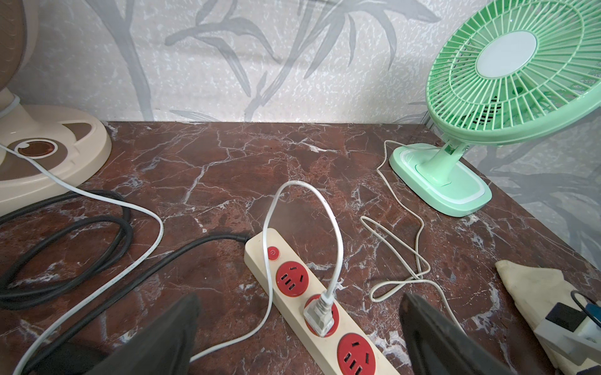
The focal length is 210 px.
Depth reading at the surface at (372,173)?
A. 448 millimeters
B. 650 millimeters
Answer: A. 448 millimeters
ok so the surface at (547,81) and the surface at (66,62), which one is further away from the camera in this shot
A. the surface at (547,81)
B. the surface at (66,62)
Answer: B. the surface at (66,62)
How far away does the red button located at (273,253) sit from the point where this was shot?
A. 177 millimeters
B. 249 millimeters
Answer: B. 249 millimeters
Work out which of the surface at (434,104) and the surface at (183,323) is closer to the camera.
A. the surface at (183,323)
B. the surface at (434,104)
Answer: A. the surface at (183,323)
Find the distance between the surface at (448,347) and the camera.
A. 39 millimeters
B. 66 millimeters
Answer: B. 66 millimeters
